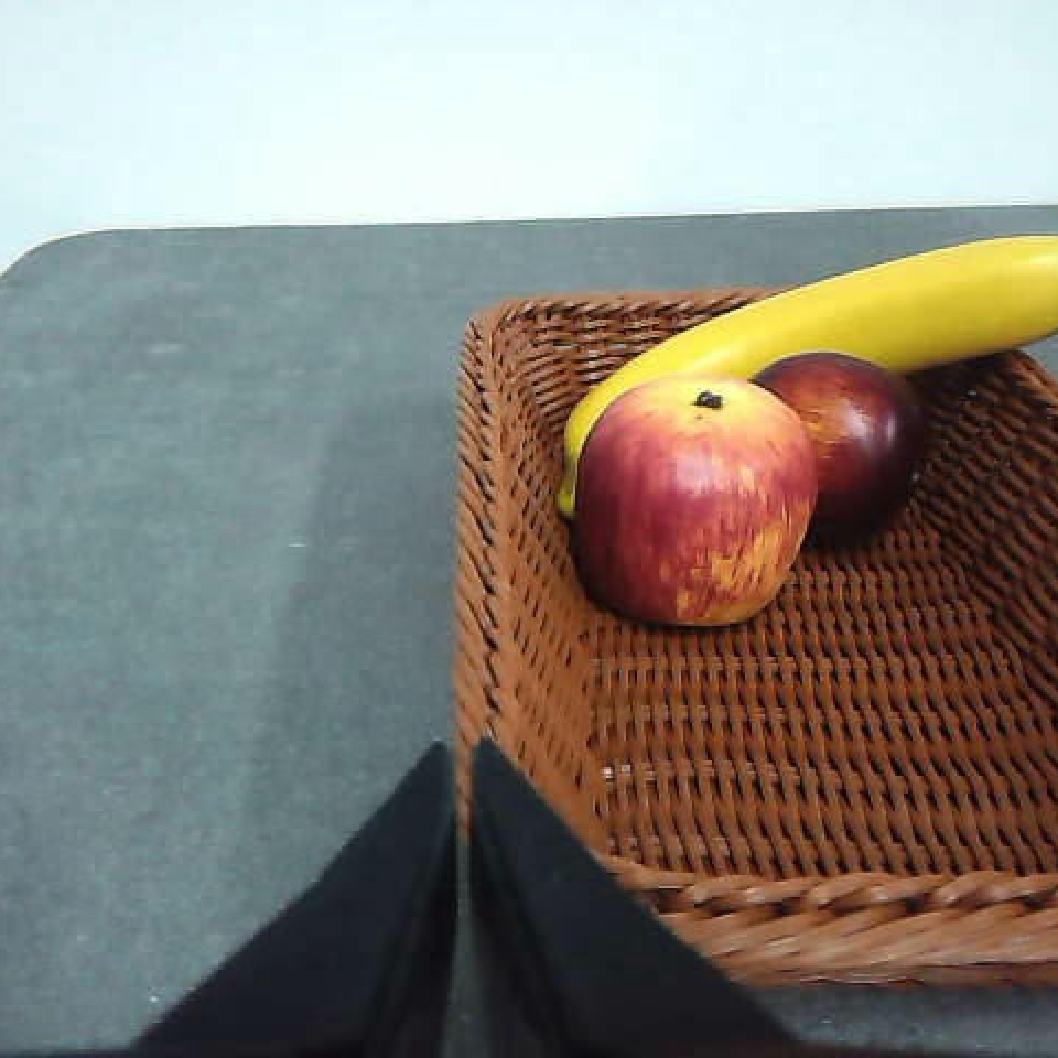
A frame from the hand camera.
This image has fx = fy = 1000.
Exceeds 10 centimeters in width: the fruit @ (699,483)? Return a boolean. false
How far away does the apple @ (860,413) sit from the point where this was shot (centimetres)? Round it. 32
